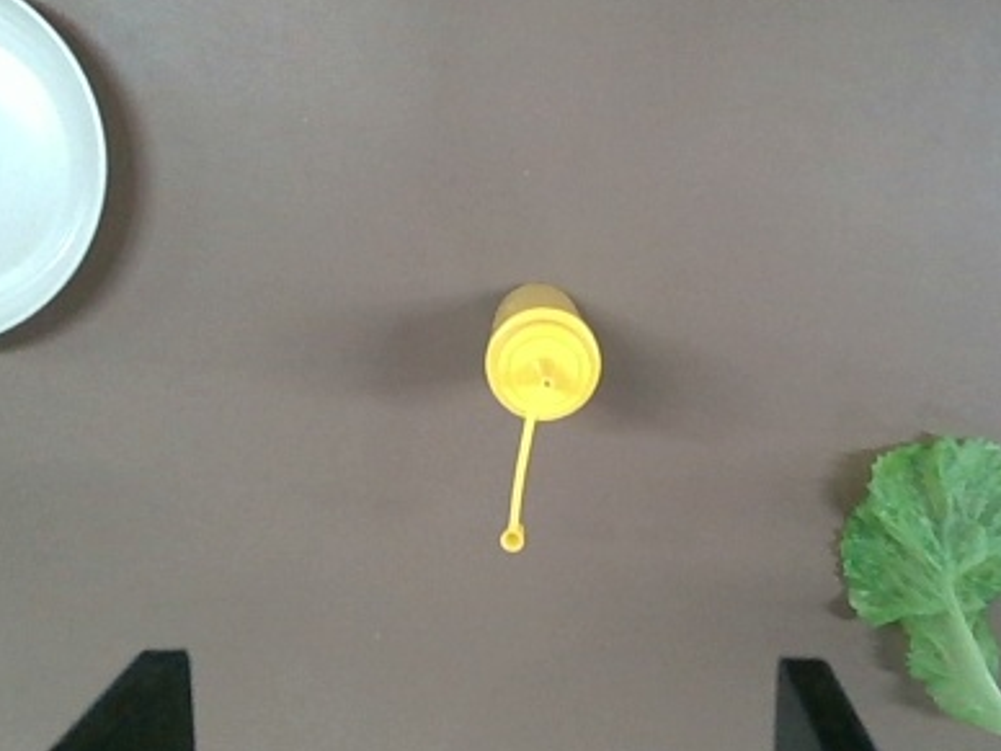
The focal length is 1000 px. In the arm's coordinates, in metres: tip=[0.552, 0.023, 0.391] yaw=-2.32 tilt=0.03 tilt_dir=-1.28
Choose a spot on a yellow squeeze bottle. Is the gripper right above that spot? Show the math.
Yellow squeeze bottle: pixel (543, 362)
Going straight down, the gripper lands at: (516, 411)
Offset right in the picture ≈ 0.011 m
Offset up in the picture ≈ 0.020 m
Picture right, in the arm's axes = (cos(yaw), sin(yaw)) = (cos(-2.32), sin(-2.32)) = (-0.681, -0.732)
Picture up, in the arm's axes = (-sin(yaw), cos(yaw)) = (0.732, -0.681)
Move = offset right × picture right + offset up × picture up = 0.011 × (-0.681, -0.732) + 0.020 × (0.732, -0.681) = (0.007, -0.022) m
Target = tip + move = (0.552, 0.023) + (0.007, -0.022) = (0.559, 0.001) m
Distance to move = √(0.007² + (-0.022)²) = 0.023 m
Lined up (within 0.02 m)? 0.023 ≥ 0.02, so no
